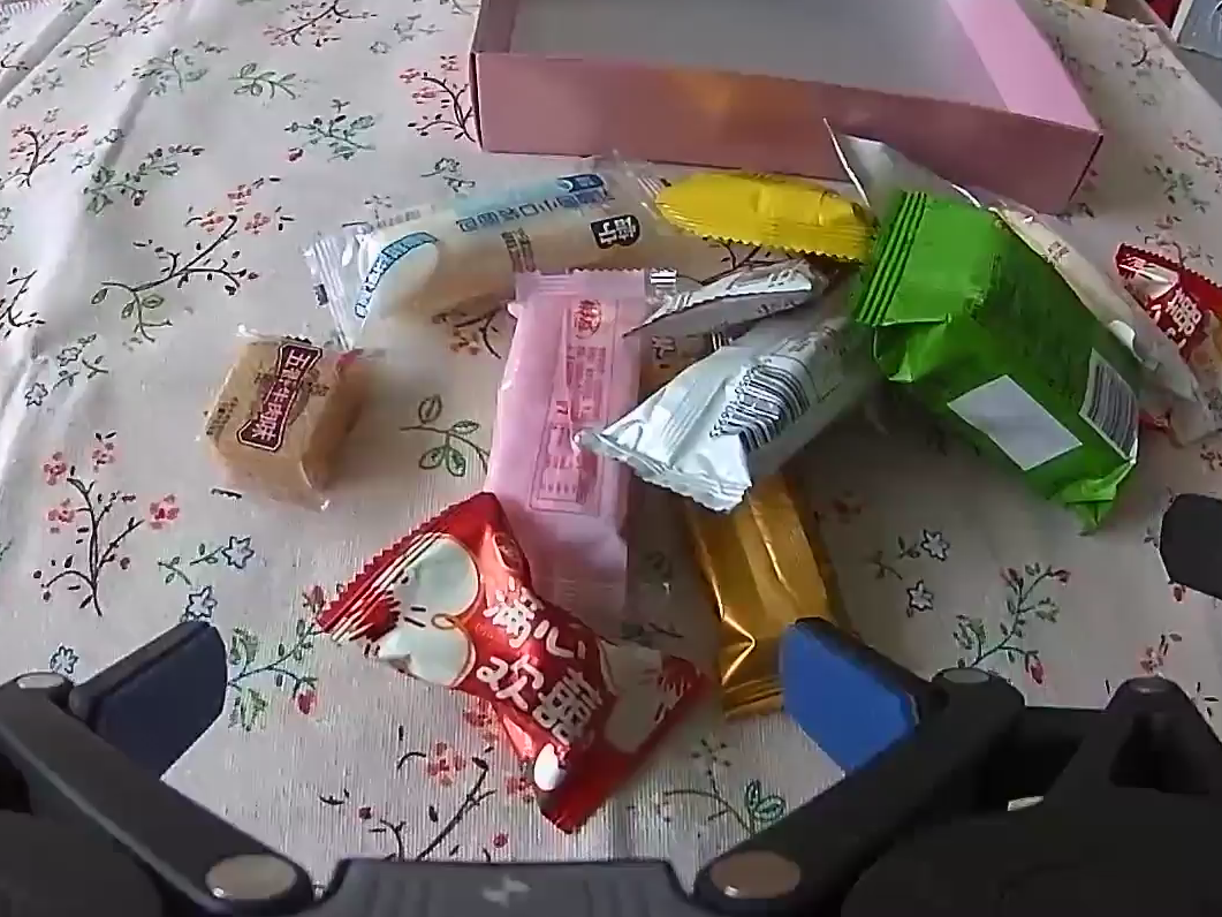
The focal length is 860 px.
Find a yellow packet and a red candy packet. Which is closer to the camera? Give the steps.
Yellow packet: at (787, 214), depth ≈ 21.7 cm
Red candy packet: at (448, 609), depth ≈ 19.2 cm
Compare the depths: 19.2 < 21.7
Closer to the camera: red candy packet
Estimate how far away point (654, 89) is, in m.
0.281
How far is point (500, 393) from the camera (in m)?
0.228
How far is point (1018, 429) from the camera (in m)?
0.200
